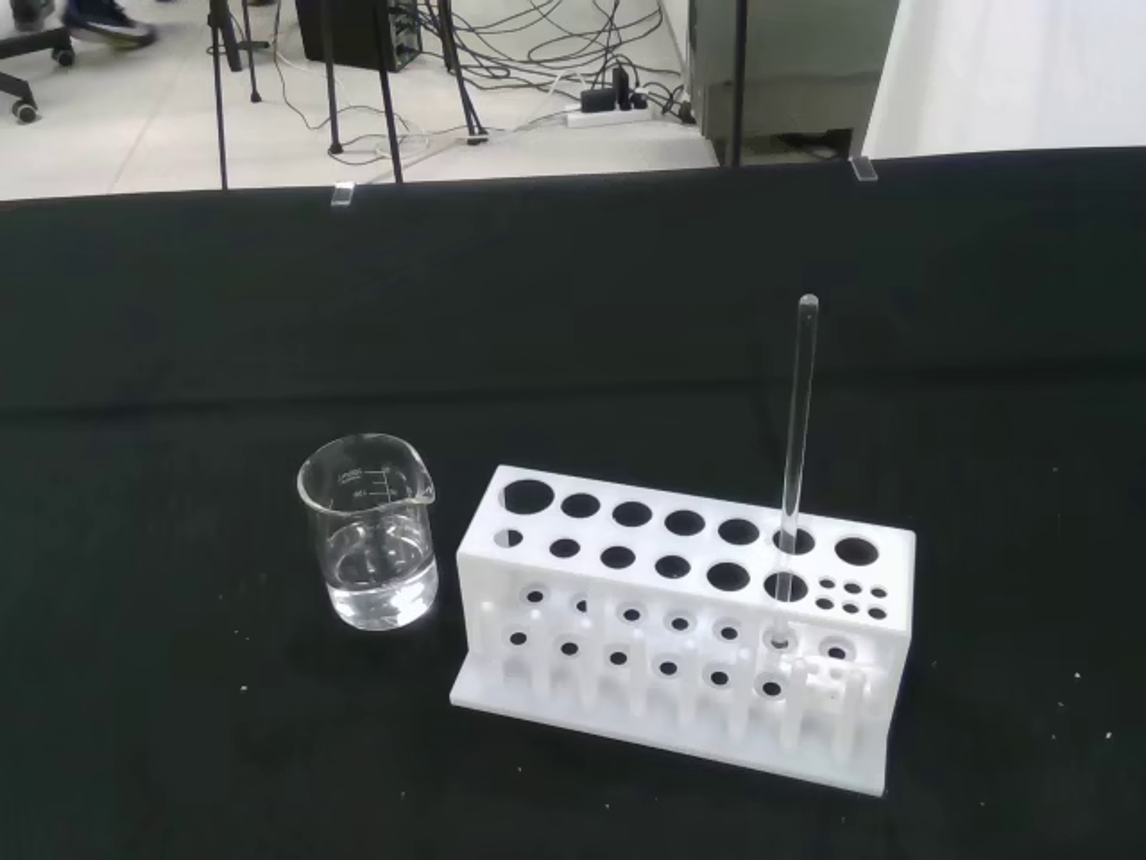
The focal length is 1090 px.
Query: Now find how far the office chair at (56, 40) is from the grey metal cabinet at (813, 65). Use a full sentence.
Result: Going straight from the grey metal cabinet at (813, 65) to the office chair at (56, 40) covers 85.4 inches.
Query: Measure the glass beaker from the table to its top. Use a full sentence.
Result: As it sits, the glass beaker is 3.9 inches tall.
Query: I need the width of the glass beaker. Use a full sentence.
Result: The glass beaker is approximately 2.4 inches in width.
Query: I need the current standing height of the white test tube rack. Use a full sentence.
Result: As it sits, the white test tube rack is 3.6 inches tall.
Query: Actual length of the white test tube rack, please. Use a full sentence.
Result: Physically, the white test tube rack is about 8.9 inches in length.
